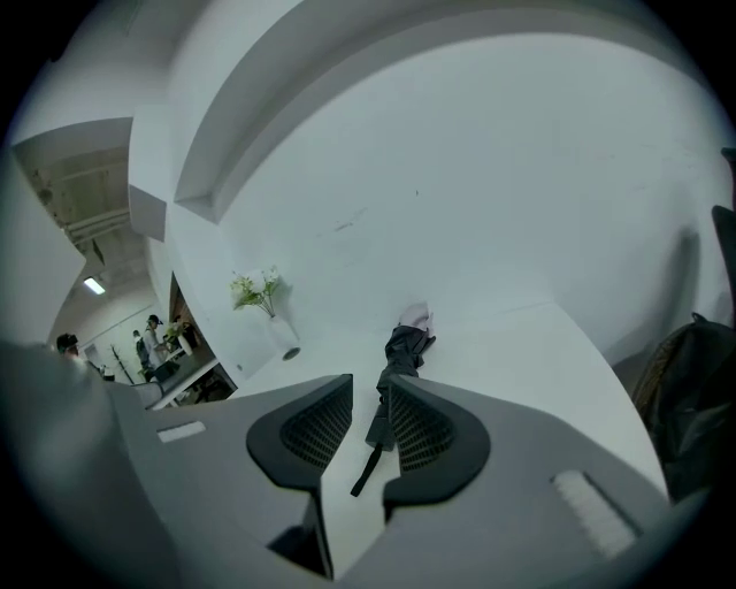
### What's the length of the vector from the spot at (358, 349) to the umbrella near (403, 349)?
Approximately 182 millimeters

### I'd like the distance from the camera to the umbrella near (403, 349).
Approximately 259 millimeters

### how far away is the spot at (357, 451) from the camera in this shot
Approximately 178 millimeters

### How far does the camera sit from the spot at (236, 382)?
Approximately 775 millimeters

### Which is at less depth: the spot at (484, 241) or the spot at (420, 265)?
The spot at (484, 241)

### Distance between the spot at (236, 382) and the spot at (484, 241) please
Approximately 1252 millimeters

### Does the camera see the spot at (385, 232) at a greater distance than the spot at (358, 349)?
No

